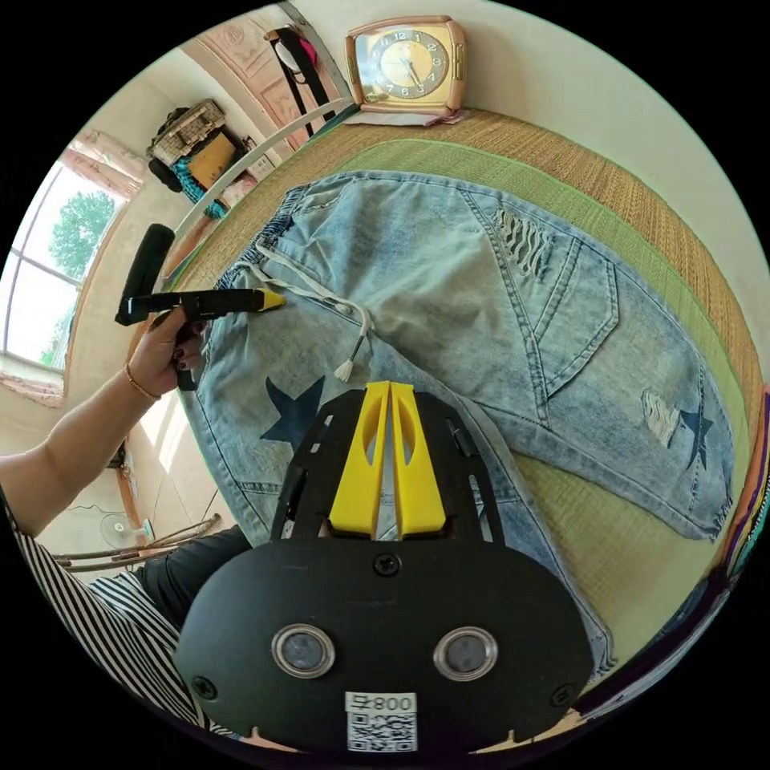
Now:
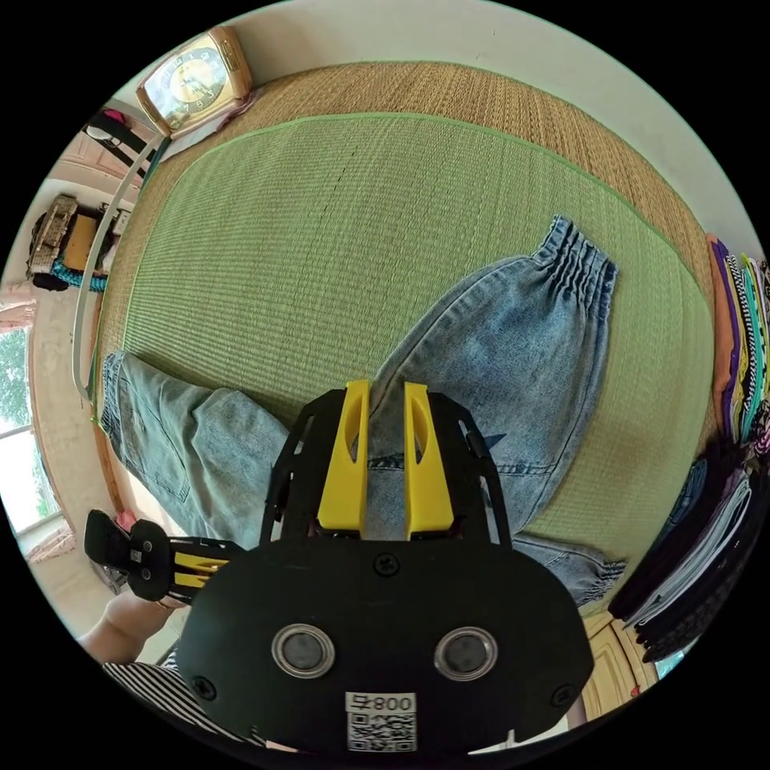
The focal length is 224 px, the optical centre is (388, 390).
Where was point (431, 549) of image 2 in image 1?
on the gripper
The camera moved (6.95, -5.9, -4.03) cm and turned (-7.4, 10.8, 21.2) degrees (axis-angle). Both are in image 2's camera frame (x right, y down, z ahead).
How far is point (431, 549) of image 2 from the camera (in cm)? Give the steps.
In image 1: it moves with the camera, so can't triangulate
Depth: about 4.7 cm
